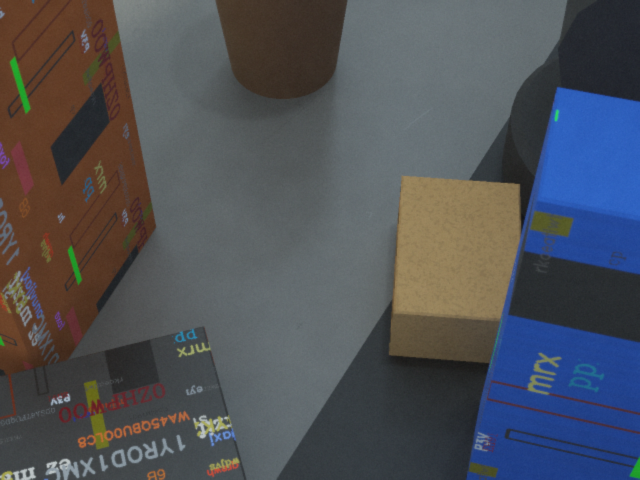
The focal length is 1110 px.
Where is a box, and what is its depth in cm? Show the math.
Pixel: (452, 266)
Edge pixels: (449, 359), (462, 180)
Size in pixels = √((462 − 449)² + (359 − 180)²) = 179 px
Real size ≈ 7.3 cm
Distance from the camera = focal length × real size ÷ size in pixels = 1110 × 7.3 ÷ 179 = 45.3 cm
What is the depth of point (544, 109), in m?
0.473
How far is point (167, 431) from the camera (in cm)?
38.9
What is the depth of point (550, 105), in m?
0.474
